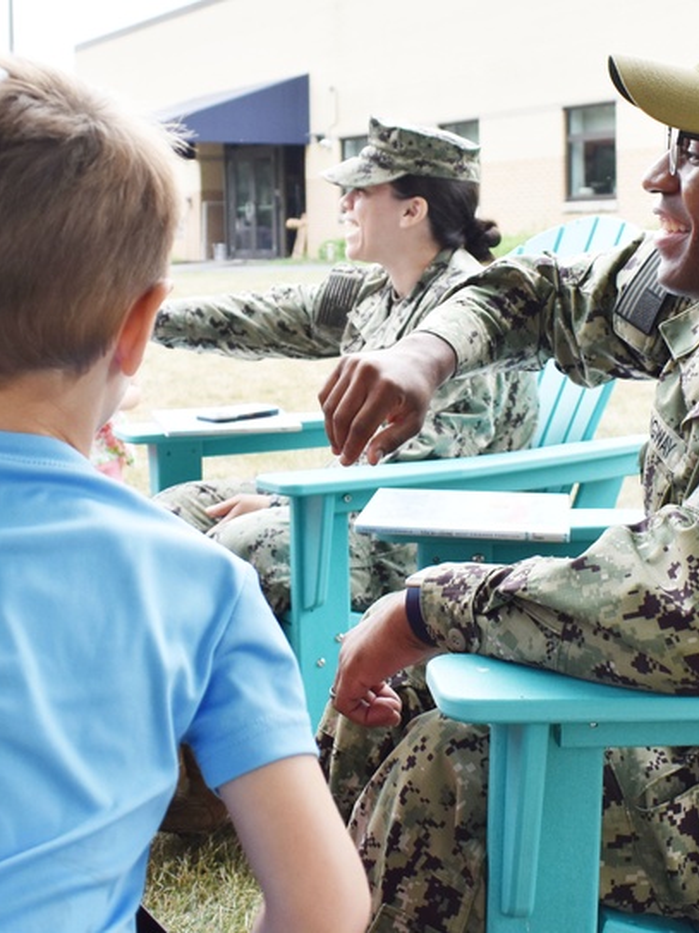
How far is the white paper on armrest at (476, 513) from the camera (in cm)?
197.9
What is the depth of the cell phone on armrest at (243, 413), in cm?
323.0
